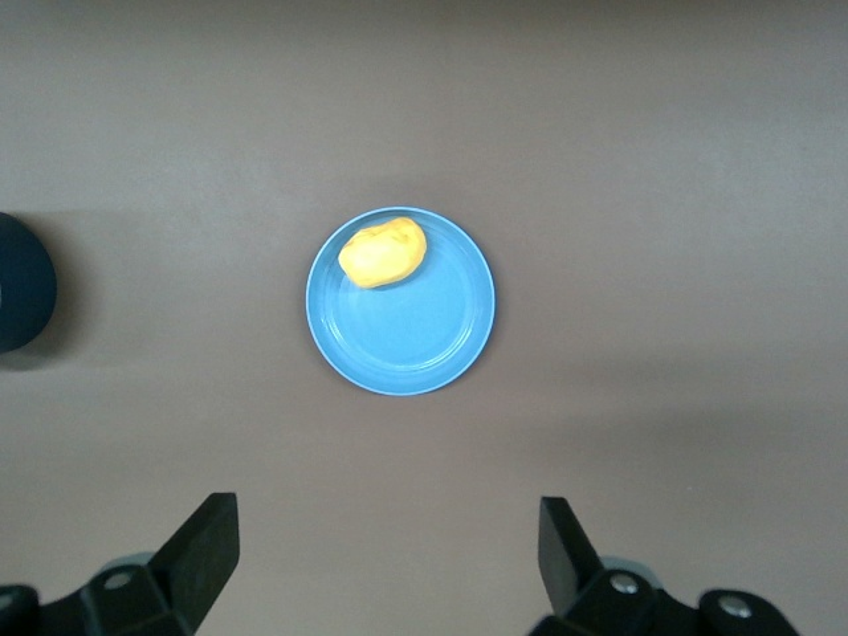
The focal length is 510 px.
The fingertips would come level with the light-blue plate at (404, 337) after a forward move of 16 in.
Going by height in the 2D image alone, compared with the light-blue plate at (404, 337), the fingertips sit lower.
